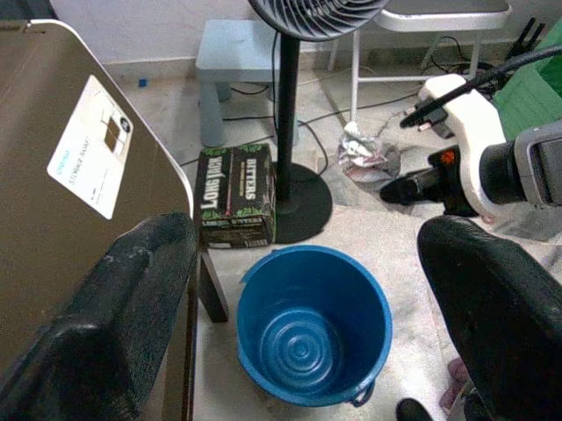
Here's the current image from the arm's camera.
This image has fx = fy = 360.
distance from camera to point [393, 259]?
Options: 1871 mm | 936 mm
936 mm
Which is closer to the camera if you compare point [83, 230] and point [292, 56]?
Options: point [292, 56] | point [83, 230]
point [83, 230]
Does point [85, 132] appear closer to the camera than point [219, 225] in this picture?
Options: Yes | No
Yes
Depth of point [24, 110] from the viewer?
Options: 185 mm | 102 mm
185 mm
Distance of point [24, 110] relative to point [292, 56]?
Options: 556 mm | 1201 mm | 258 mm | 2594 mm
556 mm
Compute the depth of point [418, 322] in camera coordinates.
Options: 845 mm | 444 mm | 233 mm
845 mm
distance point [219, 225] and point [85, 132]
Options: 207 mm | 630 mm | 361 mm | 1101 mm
630 mm
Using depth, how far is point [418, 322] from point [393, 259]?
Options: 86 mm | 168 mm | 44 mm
168 mm
